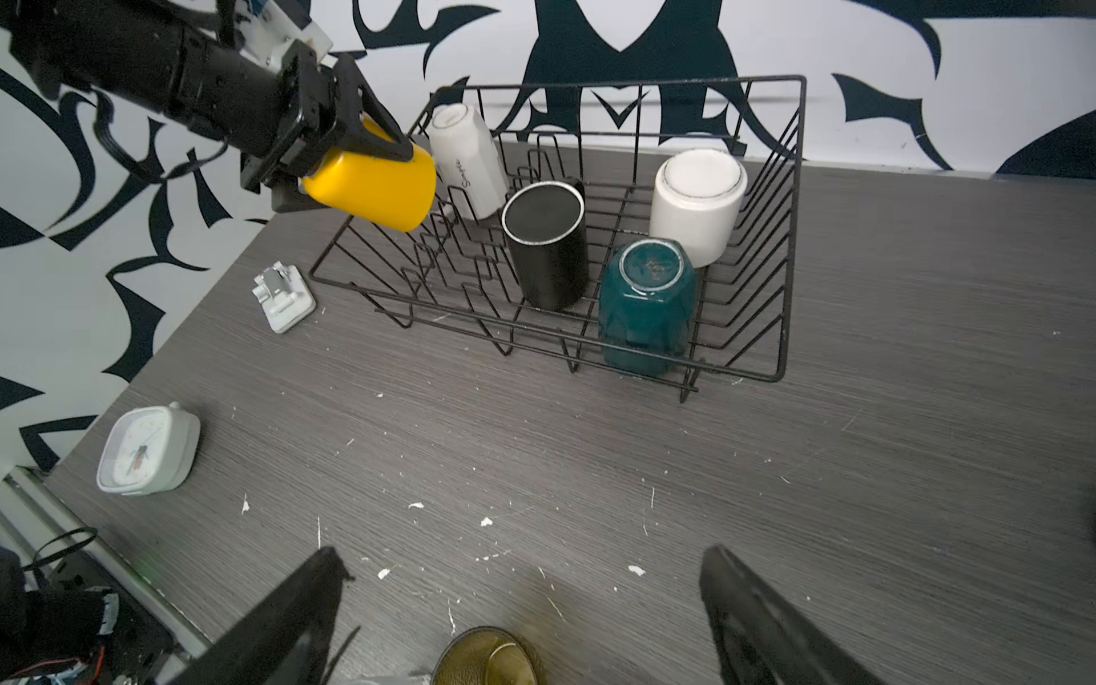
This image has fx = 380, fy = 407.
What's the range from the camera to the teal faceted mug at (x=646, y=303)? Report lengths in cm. 28.6 cm
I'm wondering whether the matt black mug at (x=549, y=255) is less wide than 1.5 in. no
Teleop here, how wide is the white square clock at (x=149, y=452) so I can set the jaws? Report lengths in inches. 4.1 in
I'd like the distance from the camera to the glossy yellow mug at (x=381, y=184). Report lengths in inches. 13.2 in
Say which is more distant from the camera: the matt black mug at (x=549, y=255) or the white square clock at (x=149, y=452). the white square clock
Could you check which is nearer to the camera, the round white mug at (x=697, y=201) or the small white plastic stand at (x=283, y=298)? the round white mug
